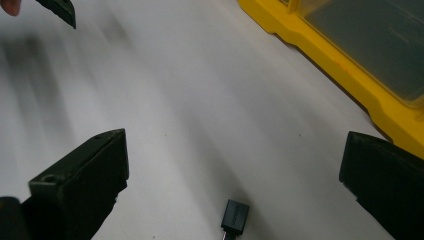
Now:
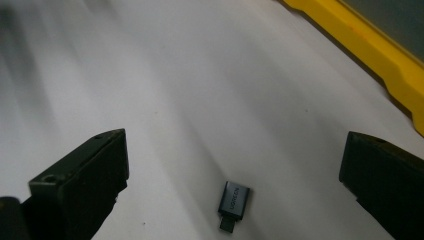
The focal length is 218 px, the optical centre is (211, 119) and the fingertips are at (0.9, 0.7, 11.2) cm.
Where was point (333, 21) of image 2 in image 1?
[323, 57]
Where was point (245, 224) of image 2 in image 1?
[245, 238]
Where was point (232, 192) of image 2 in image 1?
[233, 209]
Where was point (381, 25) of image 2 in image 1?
[363, 64]
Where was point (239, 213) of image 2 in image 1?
[240, 228]
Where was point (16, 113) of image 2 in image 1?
[39, 128]
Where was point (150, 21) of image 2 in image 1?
[161, 51]
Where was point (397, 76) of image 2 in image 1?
[378, 108]
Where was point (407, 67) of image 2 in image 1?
[386, 100]
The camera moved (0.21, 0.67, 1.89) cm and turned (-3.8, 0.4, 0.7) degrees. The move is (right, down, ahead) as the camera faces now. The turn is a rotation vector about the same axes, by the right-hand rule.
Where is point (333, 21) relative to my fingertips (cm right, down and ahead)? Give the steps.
Same point in image 1: (323, 57)
Lens distortion: small
Corrected for the turn = (323, 57) rotated by (3.8, -0.4, -0.7) degrees = (323, 40)
Parallax in y = 40 - 21 = 19 px
Pixels from centre = 40 - 119 = -79 px
Depth = (focal length * move down - pixels from centre * move ahead) / parallax = (218 * 0.67 - (-79) * 1.89) / 19 = (146.06 - (-149.31)) / 19 = 295.37 / 19 = 15.5 cm
Right of the camera ≈ 8.8 cm
Down from the camera ≈ -7.1 cm
Offset = (right, down, depth) - fingertips = (8.8, -7.1, 15.5) - (0.9, 0.7, 11.2) = (7.9, -7.8, 4.3) cm
Between the fingers? no
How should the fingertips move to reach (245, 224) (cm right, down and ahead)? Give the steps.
Same point in image 1: (245, 238)
Lens distortion: small
Corrected for the turn = (245, 238) rotated by (3.8, -0.4, -0.7) degrees = (244, 219)
Parallax in y = 219 - 224 = -5 px, too small to triangulate
Estimated depth ≈ 12.6 cm
Right of the camera = (x - centre x) * depth / focal length = (245 - 211) * 12.6 / 218 = 2.0 cm
Down from the camera = (y - centre y) * depth / focal length = (224 - 119) * 12.6 / 218 = 6.1 cm
Offset = (right, down, depth) - fingertips = (2.0, 6.1, 12.6) - (0.9, 0.7, 11.2) = (1.1, 5.4, 1.4) cm
Between the fingers? no
